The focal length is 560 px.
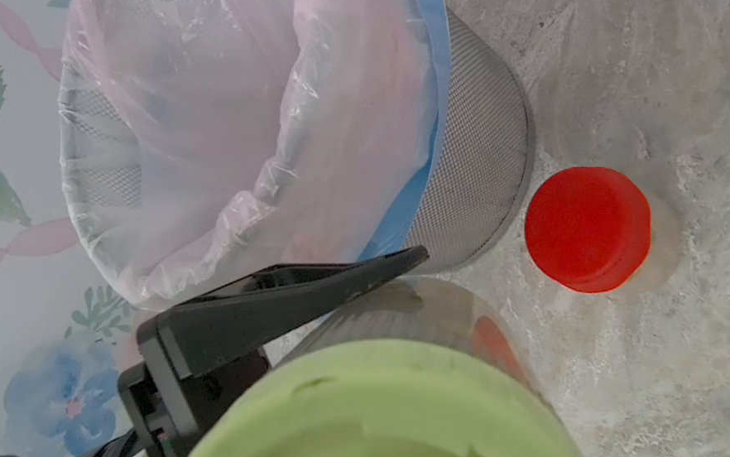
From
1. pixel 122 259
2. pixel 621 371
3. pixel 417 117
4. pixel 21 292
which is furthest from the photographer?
pixel 21 292

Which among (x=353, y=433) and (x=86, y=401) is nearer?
(x=353, y=433)

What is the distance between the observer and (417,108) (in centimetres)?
31.1

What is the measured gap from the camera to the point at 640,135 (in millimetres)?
422

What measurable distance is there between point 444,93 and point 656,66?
0.202m

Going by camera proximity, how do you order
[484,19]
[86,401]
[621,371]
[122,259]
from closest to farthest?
1. [122,259]
2. [621,371]
3. [484,19]
4. [86,401]

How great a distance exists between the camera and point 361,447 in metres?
0.085

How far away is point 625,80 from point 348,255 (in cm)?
27.7

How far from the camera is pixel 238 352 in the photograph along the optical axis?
0.169m

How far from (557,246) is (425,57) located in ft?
0.423

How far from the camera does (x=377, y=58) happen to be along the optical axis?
26.8 centimetres

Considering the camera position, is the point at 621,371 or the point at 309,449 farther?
the point at 621,371

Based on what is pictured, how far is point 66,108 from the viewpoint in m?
0.420

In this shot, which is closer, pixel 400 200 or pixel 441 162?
pixel 400 200

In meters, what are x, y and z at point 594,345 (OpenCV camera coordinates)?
(0.185, 0.088, 0.428)

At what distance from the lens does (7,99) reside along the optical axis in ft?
2.074

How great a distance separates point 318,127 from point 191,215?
175 mm

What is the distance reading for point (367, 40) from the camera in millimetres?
258

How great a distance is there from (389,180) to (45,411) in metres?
0.574

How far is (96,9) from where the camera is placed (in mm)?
419

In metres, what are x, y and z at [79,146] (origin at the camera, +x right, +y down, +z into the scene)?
(-0.197, -0.053, 0.414)

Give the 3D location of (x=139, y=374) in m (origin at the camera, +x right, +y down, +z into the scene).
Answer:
(-0.070, 0.043, 0.180)

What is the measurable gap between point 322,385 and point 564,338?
40.7 centimetres
